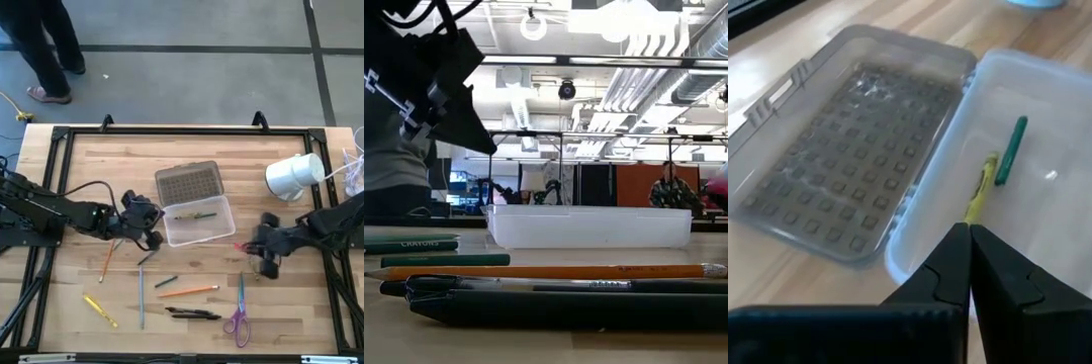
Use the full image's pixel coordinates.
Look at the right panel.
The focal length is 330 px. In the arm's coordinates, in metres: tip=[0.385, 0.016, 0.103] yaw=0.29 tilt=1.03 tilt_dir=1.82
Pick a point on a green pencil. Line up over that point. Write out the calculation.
Green pencil: at (1010, 150)
Spot straight below the gripper: (948, 328)
Offset right in the image ~ 0.048 m
Offset up in the image ~ 0.131 m
Image right, in the arm's axes = (cos(yaw), sin(yaw)) = (cos(0.29), sin(0.29)) = (0.958, 0.286)
Image up, in the arm's axes = (-sin(yaw), cos(yaw)) = (-0.286, 0.958)
Move = offset right * image right + offset up * image up = 0.048 * (0.958, 0.286) + 0.131 * (-0.286, 0.958) = (0.009, 0.139) m
Target = tip + move = (0.385, 0.016) + (0.009, 0.139) = (0.394, 0.155) m
Distance to move = sqrt(0.009**2 + 0.139**2) = 0.139 m
Already lined up (within 0.02 m)? 0.139 >= 0.02, so no
